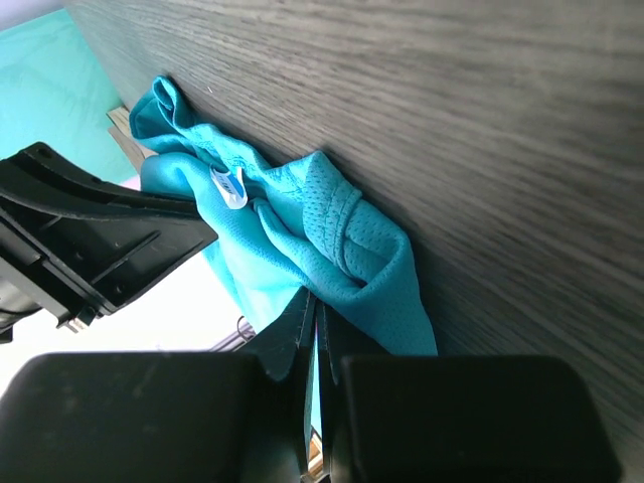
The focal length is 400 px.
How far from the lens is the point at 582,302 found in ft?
0.180

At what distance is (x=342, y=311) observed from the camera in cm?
10.7

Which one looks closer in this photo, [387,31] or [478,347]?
[387,31]

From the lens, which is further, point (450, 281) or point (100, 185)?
point (100, 185)

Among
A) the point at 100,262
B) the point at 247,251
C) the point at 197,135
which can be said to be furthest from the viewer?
the point at 100,262

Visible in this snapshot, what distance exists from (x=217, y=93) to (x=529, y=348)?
0.127 m

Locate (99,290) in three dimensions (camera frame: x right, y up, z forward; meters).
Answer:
(-0.131, -0.029, 0.228)

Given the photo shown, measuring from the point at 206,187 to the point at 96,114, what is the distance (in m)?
0.541

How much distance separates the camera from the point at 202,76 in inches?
5.75

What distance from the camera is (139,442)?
3.0 centimetres

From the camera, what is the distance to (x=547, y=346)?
0.067m

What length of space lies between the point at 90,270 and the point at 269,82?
7.36 inches

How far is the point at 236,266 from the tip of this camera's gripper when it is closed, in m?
0.046

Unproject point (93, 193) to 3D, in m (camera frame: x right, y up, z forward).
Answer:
(-0.136, 0.028, 0.231)

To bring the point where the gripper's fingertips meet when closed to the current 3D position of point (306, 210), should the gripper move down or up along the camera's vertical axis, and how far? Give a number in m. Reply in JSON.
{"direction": "up", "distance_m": 0.026}

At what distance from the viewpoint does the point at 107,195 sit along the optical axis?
0.763 ft

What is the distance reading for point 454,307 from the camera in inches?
3.42

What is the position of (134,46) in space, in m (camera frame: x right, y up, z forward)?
(-0.114, 0.117, 0.235)

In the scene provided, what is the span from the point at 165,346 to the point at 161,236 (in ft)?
2.524

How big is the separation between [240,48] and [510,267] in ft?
0.280

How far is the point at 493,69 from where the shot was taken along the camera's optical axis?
1.80 inches

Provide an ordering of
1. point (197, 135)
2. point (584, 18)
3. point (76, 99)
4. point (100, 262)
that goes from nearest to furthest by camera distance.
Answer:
1. point (584, 18)
2. point (197, 135)
3. point (100, 262)
4. point (76, 99)

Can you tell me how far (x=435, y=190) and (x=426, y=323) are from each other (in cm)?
4.2

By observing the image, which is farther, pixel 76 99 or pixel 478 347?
pixel 76 99

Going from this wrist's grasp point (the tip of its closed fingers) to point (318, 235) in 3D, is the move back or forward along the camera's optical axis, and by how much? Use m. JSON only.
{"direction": "back", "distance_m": 0.042}

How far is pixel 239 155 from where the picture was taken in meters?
0.144

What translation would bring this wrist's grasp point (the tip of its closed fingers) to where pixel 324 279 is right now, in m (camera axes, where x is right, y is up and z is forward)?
(0.003, 0.007, -0.038)
